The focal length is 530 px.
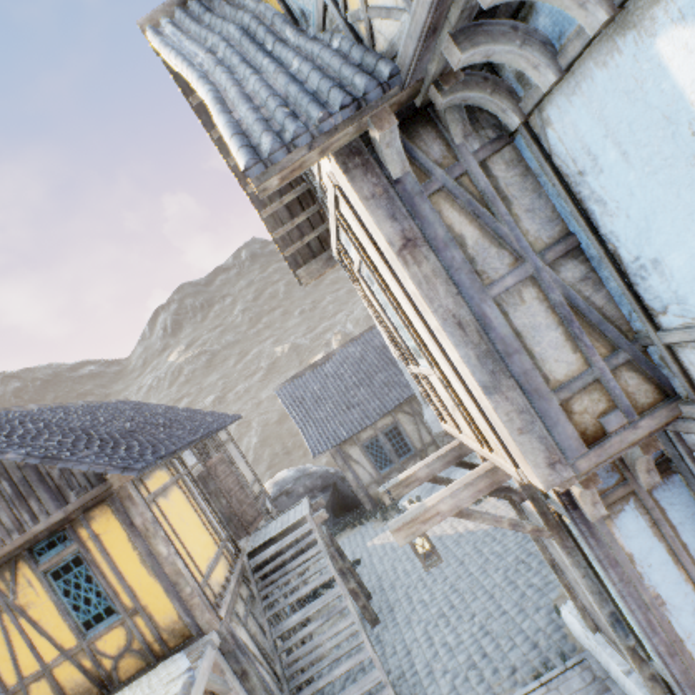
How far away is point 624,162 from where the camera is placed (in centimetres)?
320

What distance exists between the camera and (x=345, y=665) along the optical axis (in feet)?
30.5

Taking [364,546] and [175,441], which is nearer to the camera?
[175,441]

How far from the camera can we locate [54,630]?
8.32 meters

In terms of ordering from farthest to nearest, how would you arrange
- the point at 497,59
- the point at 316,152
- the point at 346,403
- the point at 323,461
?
the point at 323,461, the point at 346,403, the point at 316,152, the point at 497,59

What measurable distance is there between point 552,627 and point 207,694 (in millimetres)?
5851

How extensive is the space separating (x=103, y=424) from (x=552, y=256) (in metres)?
11.1

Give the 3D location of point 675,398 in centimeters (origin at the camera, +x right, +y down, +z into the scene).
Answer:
(236, 38, 394)

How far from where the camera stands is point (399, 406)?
20.4 m

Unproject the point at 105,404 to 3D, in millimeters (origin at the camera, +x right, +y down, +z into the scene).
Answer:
(-8135, 1958, 17410)

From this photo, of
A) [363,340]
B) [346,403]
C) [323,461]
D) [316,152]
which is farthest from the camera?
[323,461]

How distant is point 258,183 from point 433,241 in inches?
51.7

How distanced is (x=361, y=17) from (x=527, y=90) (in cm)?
121

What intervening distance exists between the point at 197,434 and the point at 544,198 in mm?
10487

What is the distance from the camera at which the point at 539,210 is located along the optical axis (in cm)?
401

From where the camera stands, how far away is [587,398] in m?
3.98

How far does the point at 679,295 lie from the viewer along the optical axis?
3.40 metres

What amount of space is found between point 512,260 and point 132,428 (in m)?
10.6

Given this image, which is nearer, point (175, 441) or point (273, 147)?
point (273, 147)

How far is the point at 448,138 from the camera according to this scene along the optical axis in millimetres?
3989

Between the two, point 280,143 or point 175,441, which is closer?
point 280,143

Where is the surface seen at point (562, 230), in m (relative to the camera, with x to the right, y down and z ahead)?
(1.56, -0.85, 4.01)

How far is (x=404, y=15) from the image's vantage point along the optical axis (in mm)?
3176
